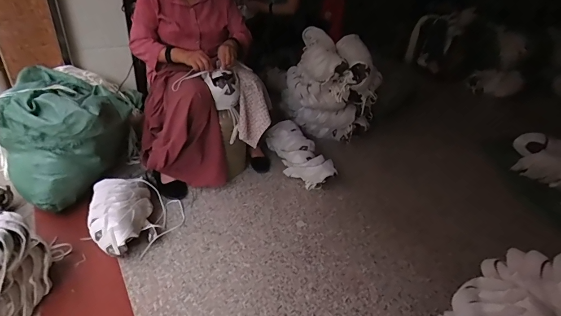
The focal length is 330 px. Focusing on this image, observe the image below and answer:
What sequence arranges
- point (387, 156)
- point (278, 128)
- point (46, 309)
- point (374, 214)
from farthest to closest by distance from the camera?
1. point (387, 156)
2. point (278, 128)
3. point (374, 214)
4. point (46, 309)

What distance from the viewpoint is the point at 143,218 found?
113.9cm

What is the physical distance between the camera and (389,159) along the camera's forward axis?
1.785m

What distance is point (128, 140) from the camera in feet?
4.921

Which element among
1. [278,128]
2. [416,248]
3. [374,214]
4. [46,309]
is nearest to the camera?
[46,309]

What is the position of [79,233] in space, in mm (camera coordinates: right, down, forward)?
(-672, 252, 1117)

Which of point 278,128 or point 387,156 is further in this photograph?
point 387,156

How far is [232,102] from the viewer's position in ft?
4.246

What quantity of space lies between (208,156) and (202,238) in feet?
1.122

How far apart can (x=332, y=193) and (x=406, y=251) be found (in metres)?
0.384

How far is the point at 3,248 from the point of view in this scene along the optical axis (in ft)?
2.737

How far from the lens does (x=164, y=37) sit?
1398 mm

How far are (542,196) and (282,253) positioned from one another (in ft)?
3.705

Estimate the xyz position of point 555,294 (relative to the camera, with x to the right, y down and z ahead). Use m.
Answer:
(0.603, 0.299, 0.731)

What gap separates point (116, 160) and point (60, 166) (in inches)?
13.55

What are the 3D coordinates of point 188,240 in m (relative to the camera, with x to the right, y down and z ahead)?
(-0.320, 0.286, 1.157)

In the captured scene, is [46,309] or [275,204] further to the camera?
[275,204]

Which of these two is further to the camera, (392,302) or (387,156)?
(387,156)

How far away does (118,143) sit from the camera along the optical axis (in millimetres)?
1471

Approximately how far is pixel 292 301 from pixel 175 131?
731 mm

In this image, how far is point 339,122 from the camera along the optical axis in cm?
171.5

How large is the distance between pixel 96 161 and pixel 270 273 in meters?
0.739

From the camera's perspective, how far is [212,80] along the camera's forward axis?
4.197ft
